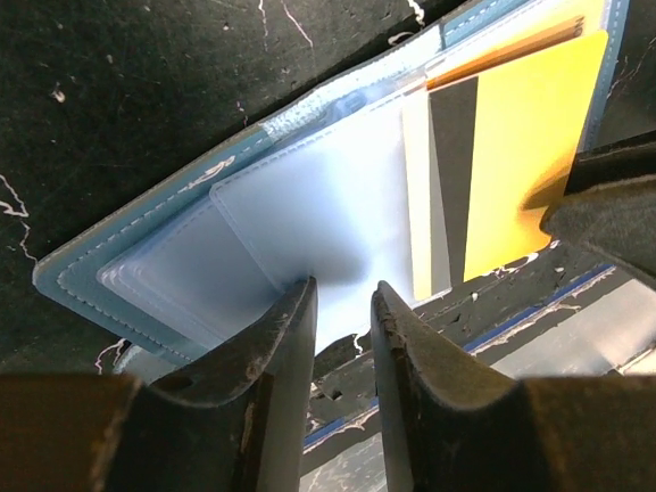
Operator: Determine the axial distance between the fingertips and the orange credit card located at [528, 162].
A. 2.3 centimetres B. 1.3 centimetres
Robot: A.
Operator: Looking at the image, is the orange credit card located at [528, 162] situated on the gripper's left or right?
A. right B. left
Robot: A.
